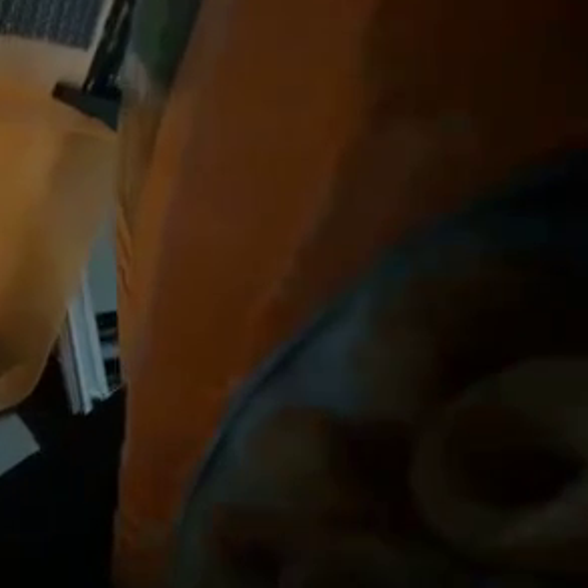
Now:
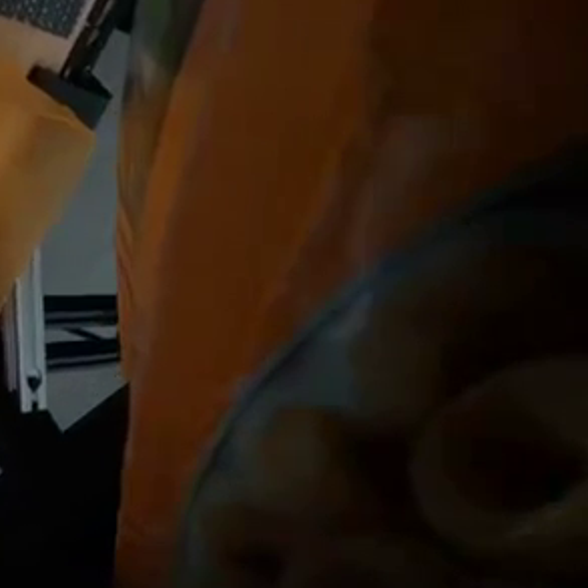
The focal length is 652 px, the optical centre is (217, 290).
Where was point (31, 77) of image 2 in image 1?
[55, 94]
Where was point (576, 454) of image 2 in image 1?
on the gripper
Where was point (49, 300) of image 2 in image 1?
[102, 318]
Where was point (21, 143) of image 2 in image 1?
[54, 163]
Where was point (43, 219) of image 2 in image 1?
[87, 237]
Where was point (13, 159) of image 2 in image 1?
[47, 181]
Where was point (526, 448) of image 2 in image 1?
on the gripper
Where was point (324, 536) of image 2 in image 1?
moved
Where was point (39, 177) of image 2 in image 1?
[77, 195]
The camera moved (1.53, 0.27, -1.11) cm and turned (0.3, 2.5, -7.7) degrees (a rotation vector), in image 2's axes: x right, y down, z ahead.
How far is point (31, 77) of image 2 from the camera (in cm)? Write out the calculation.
Match in image 1: (55, 94)
Lens distortion: small
Corrected for the turn = (55, 94) rotated by (-0.3, -2.5, 7.7) degrees = (53, 74)
Shift in x = 53 - 31 = 22 px
Pixels from centre = 53 - 217 = -164 px
Depth = (focal length · move right - pixels from centre · move ahead) / shift = (652 · 1.53 - (-164) · (-1.11)) / 22 = (997.56 - 182.04) / 22 = 815.52 / 22 = 37.1 cm
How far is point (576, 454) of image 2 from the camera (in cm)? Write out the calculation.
Match in image 1: it moves with the camera, so can't triangulate
Depth by eye ≈ 5.4 cm
